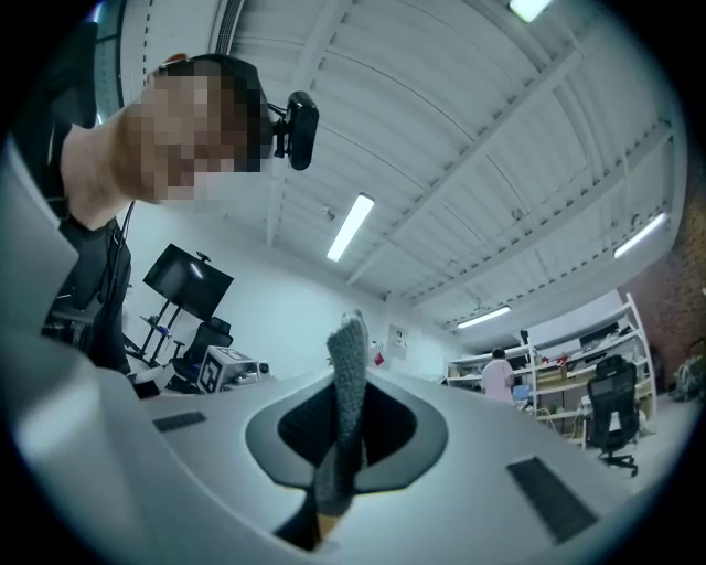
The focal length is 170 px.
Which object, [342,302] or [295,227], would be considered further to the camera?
[342,302]

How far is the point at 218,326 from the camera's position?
210.2cm

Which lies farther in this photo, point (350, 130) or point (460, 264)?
point (460, 264)

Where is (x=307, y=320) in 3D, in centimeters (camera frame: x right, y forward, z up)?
(-78.7, 284.3, -69.3)

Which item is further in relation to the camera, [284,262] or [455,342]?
[455,342]

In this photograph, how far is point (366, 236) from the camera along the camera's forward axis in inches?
104.37

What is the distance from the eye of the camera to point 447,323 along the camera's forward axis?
4.098 m

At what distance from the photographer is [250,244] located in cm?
297.8

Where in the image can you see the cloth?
(348, 388)

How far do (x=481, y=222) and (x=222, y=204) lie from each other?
4.375 metres

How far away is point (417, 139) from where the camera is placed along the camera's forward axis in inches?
54.37

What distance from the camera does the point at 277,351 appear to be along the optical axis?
2.415 meters

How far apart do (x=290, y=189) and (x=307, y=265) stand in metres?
1.535

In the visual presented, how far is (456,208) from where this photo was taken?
1.855 m

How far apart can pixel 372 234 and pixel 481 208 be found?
1614mm

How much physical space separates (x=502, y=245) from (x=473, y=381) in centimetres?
286.7

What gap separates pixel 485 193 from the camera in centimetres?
157.5

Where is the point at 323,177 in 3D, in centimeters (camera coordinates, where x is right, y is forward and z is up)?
(-37.1, 197.9, 137.7)
